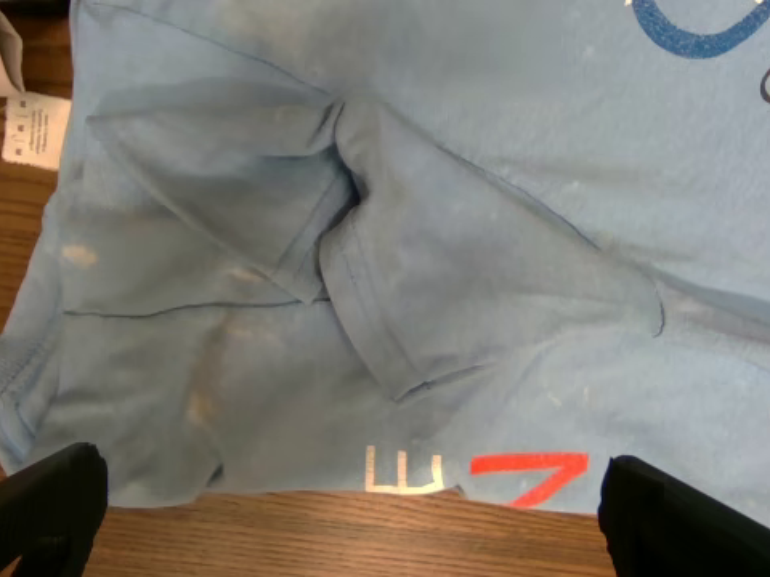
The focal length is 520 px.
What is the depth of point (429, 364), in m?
0.216
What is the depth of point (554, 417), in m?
0.223
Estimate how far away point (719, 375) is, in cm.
22.1
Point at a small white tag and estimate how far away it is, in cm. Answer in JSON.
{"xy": [37, 111], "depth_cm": 19.3}
